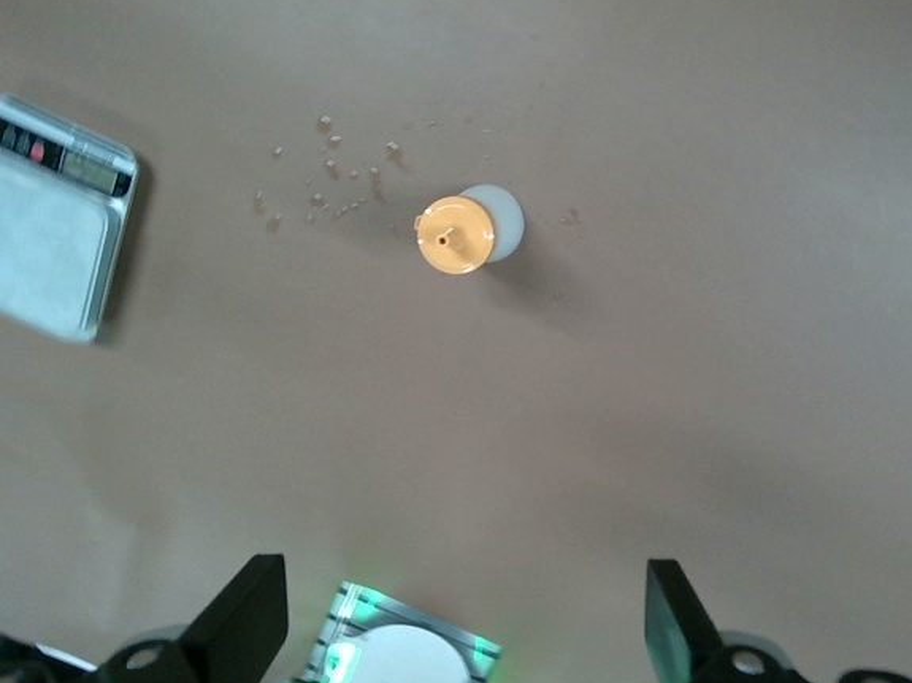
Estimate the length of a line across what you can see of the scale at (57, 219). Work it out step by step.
True span ≈ 20.8 cm
Edge pixels: (69, 122), (69, 339)
Span in the image = 339 − 122 = 217 px
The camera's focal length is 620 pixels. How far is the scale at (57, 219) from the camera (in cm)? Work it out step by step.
Distance from the camera = focal length × true span / span in the image = 620 × 20.8 / 217 = 59.4 cm
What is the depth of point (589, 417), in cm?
61.4
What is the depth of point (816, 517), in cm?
61.8
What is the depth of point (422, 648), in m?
0.668
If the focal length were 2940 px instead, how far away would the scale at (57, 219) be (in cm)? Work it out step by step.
Distance from the camera = focal length × true span / span in the image = 2940 × 20.8 / 217 = 281.8 cm
